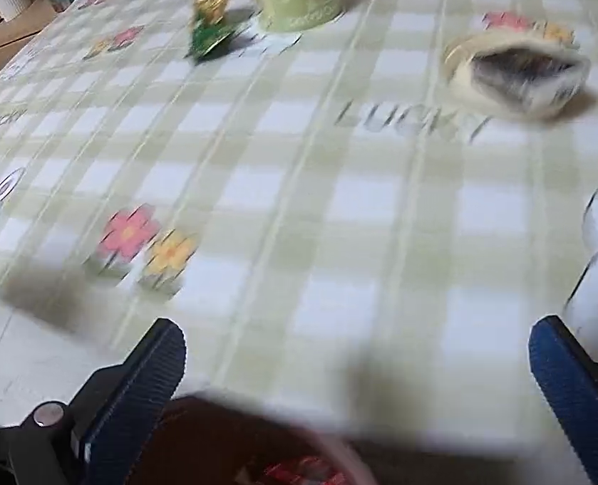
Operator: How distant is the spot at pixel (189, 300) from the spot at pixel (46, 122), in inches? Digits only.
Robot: 11.7
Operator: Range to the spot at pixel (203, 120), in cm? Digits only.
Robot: 30.1
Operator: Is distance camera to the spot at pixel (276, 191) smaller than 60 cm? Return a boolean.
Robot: True
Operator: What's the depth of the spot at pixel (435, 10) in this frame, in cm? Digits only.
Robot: 32.0
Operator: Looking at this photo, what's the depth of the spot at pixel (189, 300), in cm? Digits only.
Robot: 21.7
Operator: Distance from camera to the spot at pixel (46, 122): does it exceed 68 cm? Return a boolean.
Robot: False
